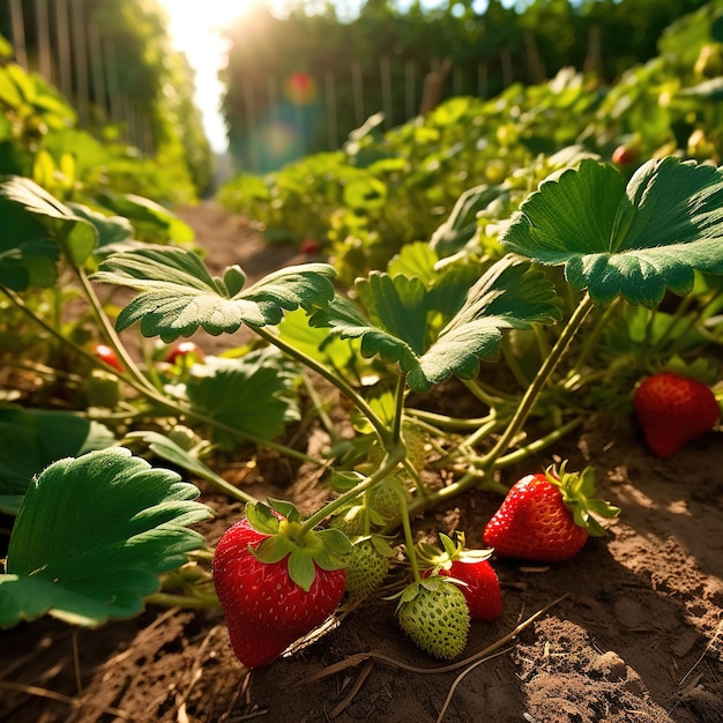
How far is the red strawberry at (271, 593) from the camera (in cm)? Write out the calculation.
Edges: (217, 544), (337, 607)
True span ≈ 4.0 cm
Span in pixels = sqrt((337 - 217)^2 + (607 - 544)^2) = 136 px
Focal length ≈ 580 px
Depth = focal length * true span / span in pixels = 580 * 4.0 / 136 = 17.1 cm
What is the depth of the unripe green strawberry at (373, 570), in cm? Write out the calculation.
Edges: (374, 534), (357, 605)
True span ≈ 2.4 cm
Span in pixels = sqrt((374 - 357)^2 + (605 - 534)^2) = 73 px
Depth = focal length * true span / span in pixels = 580 * 2.4 / 73 = 19.1 cm
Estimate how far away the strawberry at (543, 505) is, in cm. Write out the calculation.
Edges: (485, 543), (595, 470)
True span ≈ 4.7 cm
Span in pixels = sqrt((595 - 485)^2 + (543 - 470)^2) = 132 px
Depth = focal length * true span / span in pixels = 580 * 4.7 / 132 = 20.7 cm
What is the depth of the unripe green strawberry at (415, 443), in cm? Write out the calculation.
Edges: (409, 421), (419, 471)
True span ≈ 2.1 cm
Span in pixels = sqrt((419 - 409)^2 + (471 - 421)^2) = 51 px
Depth = focal length * true span / span in pixels = 580 * 2.1 / 51 = 23.9 cm
